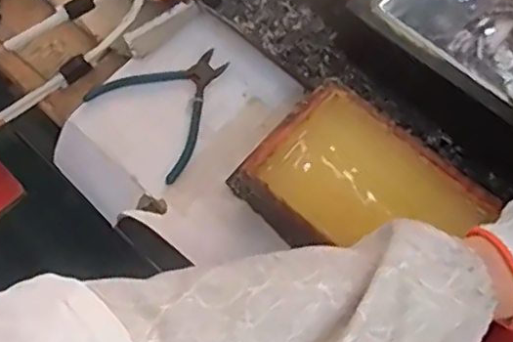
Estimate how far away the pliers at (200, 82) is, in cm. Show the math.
Opposite edges: (83, 101), (229, 63)
True size across the line of sight ≈ 15.1 cm
Apparent size = √((229 - 83)² + (101 - 63)²) = 151 px
Focal length ≈ 650 px
Depth = focal length × true size / apparent size = 650 × 15.1 / 151 = 65.0 cm
